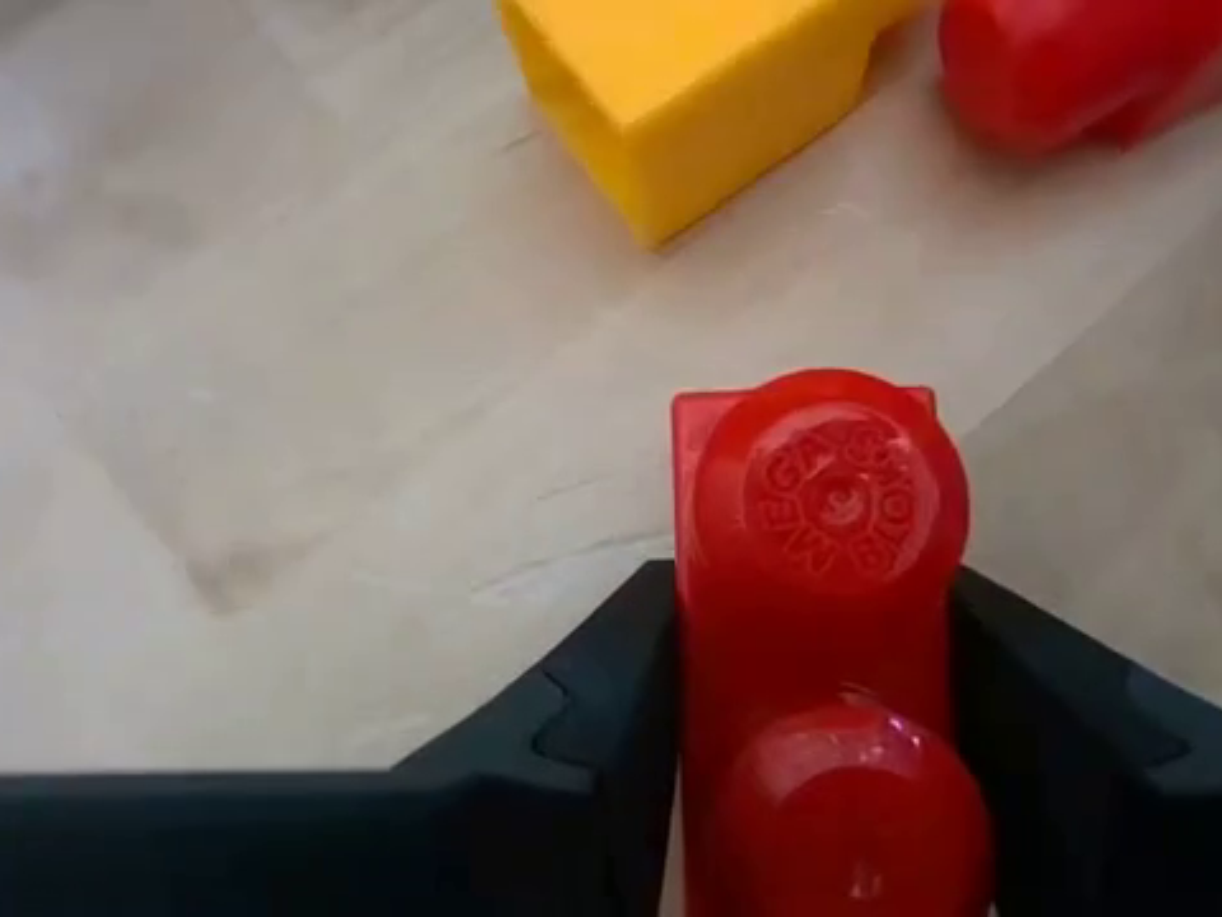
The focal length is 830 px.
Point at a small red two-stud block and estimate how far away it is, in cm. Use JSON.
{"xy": [823, 599], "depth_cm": 7.6}
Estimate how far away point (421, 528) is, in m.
0.112
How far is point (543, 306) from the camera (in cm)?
11.6
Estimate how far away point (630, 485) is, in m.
0.113
